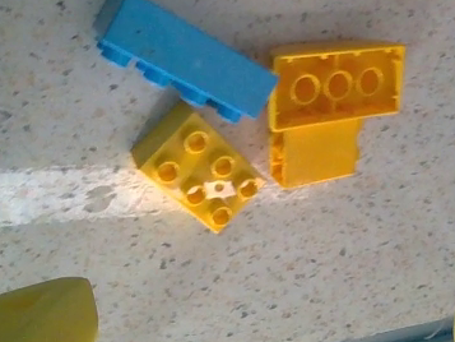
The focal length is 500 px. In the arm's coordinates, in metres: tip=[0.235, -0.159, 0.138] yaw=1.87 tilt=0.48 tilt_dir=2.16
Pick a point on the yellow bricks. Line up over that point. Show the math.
Yellow bricks: at (338, 86)
Spot straight below the gripper: (136, 116)
Error right in the image: about 0.082 m
Error up in the image: about 0.007 m
Image right, in the arm's axes = (cos(yaw), sin(yaw)) = (cos(1.87), sin(1.87)) = (-0.295, 0.956)
Image up, in the arm's axes = (-sin(yaw), cos(yaw)) = (-0.956, -0.295)
Move = error right * image right + error up * image up = 0.082 * (-0.295, 0.956) + 0.007 * (-0.956, -0.295) = (-0.031, 0.076) m
Goal = tip + move = (0.235, -0.159) + (-0.031, 0.076) = (0.204, -0.083) m
Distance to move = sqrt((-0.031)^2 + 0.076^2) = 0.082 m
Lined up already (within 0.02 m)? 0.082 >= 0.02, so no
